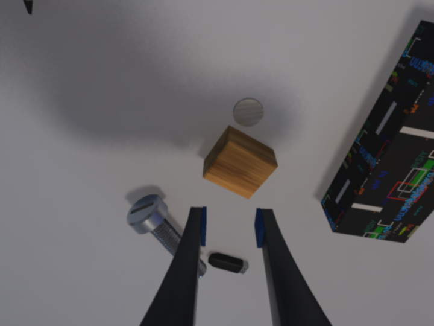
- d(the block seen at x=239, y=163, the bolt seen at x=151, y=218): 0.076 m
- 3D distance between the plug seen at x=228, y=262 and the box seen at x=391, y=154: 0.163 m
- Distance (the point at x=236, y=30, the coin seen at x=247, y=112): 0.048 m
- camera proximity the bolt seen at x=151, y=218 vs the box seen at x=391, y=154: The box
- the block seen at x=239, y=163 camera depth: 0.180 m
